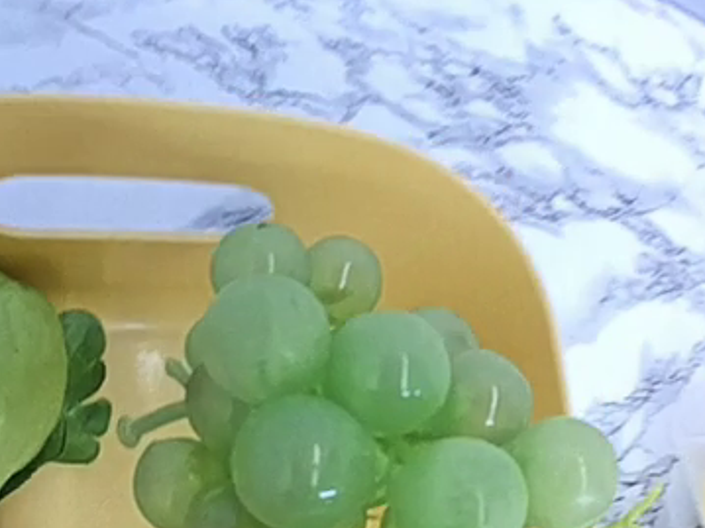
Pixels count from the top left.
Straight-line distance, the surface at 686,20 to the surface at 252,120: 18.0 in.
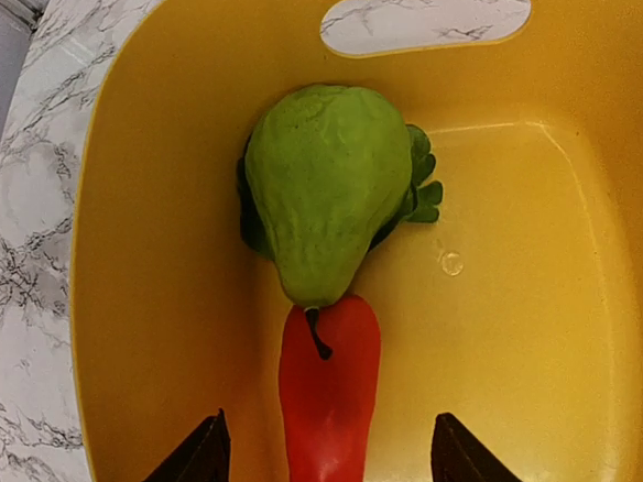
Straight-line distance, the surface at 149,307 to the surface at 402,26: 8.2 in.
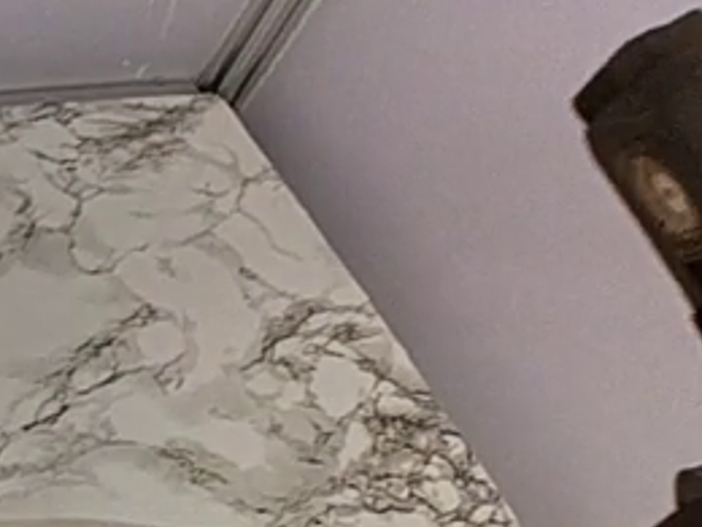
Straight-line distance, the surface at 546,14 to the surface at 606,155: 18.3 in.
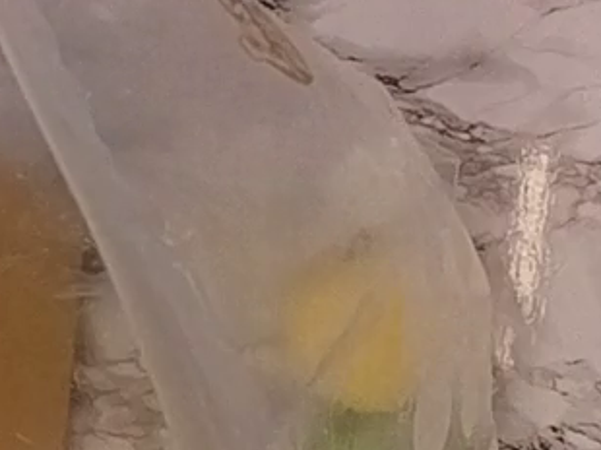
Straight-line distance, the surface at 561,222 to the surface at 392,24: 5.7 in.
